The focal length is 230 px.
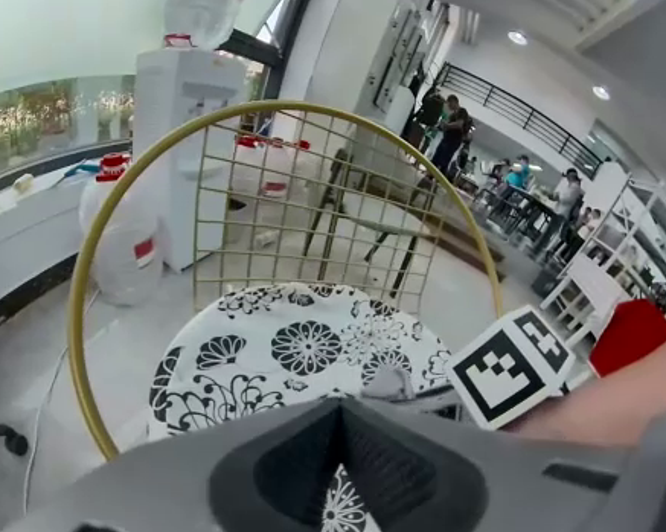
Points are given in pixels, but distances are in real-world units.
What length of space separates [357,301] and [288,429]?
1.070 feet

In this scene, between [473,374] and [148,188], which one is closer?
[473,374]

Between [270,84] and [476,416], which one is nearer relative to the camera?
[476,416]

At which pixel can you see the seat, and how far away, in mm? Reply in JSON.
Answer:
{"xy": [267, 352], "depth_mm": 281}

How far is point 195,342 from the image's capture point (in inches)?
8.78

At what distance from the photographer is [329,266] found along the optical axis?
131.6 centimetres

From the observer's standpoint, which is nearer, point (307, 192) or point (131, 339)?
point (131, 339)

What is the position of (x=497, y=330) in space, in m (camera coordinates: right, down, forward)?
(0.121, 0.045, 0.142)

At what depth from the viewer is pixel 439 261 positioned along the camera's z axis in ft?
6.341

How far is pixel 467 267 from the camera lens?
2.033m

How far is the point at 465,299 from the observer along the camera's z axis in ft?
5.148

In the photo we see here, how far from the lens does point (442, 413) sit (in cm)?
16.8

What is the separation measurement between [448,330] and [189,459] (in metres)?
1.440

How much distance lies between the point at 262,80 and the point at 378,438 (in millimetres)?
2160

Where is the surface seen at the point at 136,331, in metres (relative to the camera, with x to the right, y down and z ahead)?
(-0.684, 0.212, 0.640)

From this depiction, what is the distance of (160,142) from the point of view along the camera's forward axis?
184 mm

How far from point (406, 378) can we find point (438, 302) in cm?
132.7

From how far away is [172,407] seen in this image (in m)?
0.160
